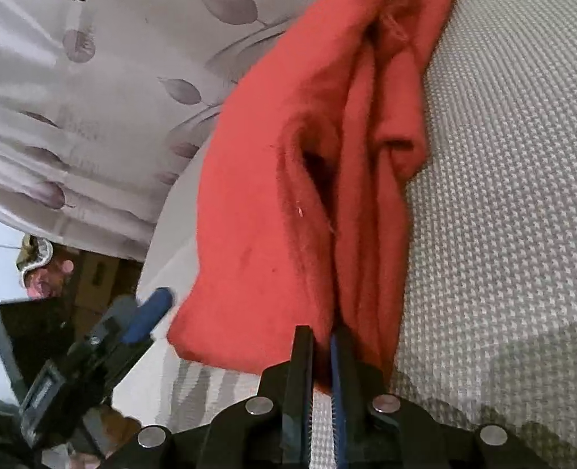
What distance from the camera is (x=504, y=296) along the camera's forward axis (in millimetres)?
88

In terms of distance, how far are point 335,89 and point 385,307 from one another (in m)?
0.098

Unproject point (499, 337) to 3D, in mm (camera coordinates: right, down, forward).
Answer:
(61, 30, 85)

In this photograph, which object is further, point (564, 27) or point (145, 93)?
point (145, 93)

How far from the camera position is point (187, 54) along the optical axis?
1.487 feet

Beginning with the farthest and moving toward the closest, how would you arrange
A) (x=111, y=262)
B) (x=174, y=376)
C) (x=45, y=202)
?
(x=111, y=262)
(x=45, y=202)
(x=174, y=376)

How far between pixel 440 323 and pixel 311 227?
5.6 cm

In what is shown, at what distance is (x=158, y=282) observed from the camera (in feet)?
1.847

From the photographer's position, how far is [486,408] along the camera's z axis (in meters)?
0.078

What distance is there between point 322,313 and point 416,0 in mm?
184

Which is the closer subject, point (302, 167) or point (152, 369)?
point (302, 167)

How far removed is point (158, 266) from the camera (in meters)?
0.617

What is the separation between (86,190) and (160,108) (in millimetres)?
438

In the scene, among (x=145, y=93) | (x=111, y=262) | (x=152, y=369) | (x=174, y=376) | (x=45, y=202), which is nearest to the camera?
(x=174, y=376)

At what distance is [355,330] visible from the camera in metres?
0.118

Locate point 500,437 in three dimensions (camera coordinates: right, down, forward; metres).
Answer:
(0.048, 0.047, 0.060)

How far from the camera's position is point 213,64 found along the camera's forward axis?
483mm

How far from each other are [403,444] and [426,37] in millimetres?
187

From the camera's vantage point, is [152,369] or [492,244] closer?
[492,244]

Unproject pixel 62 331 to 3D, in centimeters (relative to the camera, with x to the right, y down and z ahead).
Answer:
(-20.7, 8.4, 25.8)

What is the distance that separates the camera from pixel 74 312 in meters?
1.169

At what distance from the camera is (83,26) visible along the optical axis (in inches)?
17.38

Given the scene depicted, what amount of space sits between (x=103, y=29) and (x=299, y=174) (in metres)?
0.554
